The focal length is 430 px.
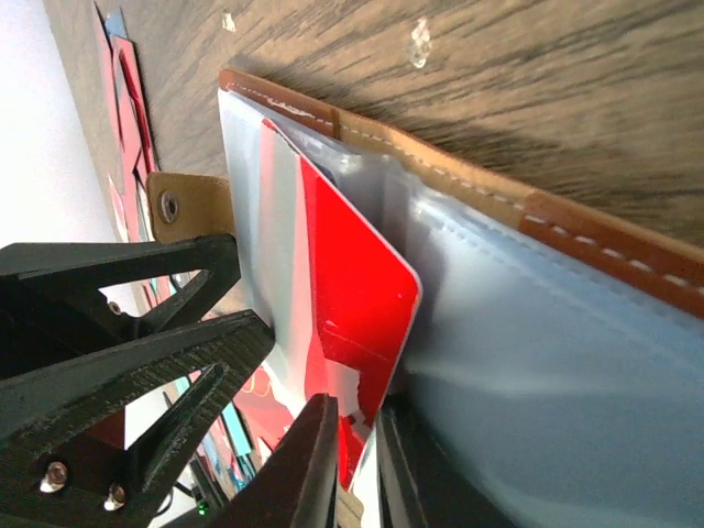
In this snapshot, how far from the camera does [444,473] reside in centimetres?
6.0

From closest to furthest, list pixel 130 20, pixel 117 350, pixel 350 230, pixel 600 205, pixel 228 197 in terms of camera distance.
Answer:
1. pixel 600 205
2. pixel 350 230
3. pixel 117 350
4. pixel 228 197
5. pixel 130 20

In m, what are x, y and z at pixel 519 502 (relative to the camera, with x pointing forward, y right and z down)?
(0.063, 0.025, 0.035)

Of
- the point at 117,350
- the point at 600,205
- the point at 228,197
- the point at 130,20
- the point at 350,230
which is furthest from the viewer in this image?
the point at 130,20

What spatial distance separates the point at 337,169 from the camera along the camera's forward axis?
7.6cm

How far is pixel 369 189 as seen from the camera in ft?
0.240

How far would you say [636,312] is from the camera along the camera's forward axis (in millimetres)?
44

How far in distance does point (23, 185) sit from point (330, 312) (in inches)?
27.48

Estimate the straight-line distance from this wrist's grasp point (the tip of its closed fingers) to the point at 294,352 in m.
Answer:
0.029

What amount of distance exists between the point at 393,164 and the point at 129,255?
10.6 cm

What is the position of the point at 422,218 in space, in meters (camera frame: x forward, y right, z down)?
(0.064, 0.011, -0.007)

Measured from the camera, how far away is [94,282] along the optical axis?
0.141 metres

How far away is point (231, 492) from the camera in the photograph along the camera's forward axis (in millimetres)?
374

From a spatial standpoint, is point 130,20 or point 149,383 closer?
point 149,383

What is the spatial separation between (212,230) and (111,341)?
0.062 meters

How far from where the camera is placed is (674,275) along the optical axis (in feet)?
0.141

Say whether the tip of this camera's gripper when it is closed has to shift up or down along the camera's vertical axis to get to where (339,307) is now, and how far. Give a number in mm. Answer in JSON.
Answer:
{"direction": "up", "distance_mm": 26}

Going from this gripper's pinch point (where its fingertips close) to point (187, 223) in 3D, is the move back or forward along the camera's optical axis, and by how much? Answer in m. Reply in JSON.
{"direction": "forward", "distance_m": 0.040}

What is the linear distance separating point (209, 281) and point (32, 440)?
0.230 feet

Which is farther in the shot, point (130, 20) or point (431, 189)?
point (130, 20)

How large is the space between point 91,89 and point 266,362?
15.01 inches

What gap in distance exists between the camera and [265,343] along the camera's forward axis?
0.126 metres

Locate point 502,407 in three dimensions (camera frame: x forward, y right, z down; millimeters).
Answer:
(61, 22, 21)

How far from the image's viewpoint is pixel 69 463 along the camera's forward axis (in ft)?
0.365

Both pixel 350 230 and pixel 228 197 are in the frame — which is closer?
pixel 350 230

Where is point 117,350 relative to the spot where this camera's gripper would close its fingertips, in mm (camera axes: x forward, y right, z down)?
(13, -60, -13)

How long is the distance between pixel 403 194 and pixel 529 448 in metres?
0.041
